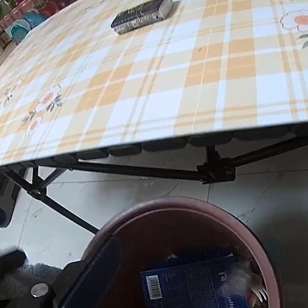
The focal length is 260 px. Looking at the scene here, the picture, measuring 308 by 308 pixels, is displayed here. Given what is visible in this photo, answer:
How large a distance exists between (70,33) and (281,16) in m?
0.364

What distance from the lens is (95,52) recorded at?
0.949 ft

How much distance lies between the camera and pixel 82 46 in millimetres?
329

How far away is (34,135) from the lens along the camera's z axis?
0.243 m

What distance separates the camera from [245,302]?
32.4 cm

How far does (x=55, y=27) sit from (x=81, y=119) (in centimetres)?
44.5

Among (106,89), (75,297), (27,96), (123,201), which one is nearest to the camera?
(75,297)

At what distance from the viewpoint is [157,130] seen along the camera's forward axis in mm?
161

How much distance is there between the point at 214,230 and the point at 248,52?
0.755ft

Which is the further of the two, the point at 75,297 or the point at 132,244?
the point at 132,244

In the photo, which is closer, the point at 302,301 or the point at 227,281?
the point at 227,281

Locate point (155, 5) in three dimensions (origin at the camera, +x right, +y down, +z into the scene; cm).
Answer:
(-0.8, -16.2, 25.5)

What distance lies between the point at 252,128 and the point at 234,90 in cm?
3.3

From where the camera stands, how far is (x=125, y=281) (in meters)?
0.378

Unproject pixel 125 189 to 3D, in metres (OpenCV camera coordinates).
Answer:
(-0.095, 0.112, 0.826)

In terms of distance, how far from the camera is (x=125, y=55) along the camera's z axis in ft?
0.801

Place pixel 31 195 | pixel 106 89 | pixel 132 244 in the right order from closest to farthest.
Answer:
pixel 106 89 < pixel 132 244 < pixel 31 195

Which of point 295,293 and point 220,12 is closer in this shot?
point 220,12

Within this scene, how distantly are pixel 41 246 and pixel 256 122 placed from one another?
97.1 centimetres

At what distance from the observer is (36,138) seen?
0.239m

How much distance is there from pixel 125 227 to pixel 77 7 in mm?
537

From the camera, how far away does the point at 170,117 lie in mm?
162

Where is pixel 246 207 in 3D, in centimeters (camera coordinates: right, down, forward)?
(22.7, 13.3, 60.6)
